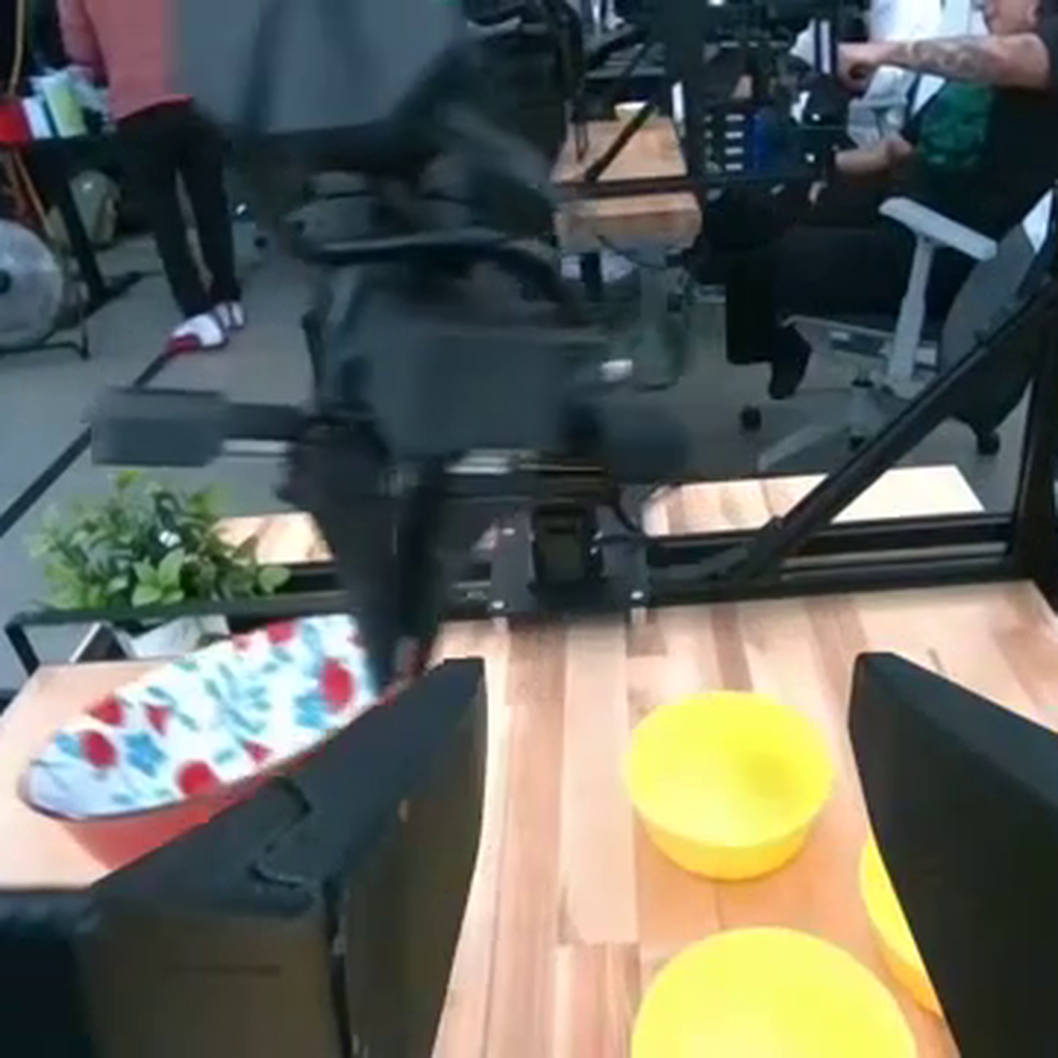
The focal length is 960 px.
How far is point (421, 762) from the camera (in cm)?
7.8
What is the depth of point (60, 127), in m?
3.803
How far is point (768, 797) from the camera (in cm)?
57.0
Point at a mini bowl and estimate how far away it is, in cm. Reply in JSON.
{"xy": [724, 759], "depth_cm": 58.7}
